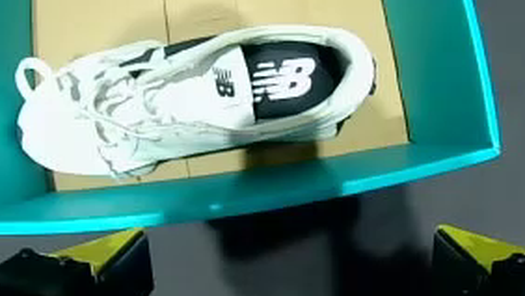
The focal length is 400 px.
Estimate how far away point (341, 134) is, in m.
0.362
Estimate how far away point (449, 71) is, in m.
0.277
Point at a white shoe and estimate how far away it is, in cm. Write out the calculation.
Location: (209, 92)
Edge pixels: (188, 41), (205, 156)
Size in the image = √((205 - 188)² + (156 - 41)²) = 116 px
True size ≈ 7.9 cm
Depth = focal length · true size / size in the image = 400 · 7.9 / 116 = 27.2 cm
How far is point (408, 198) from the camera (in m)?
0.369
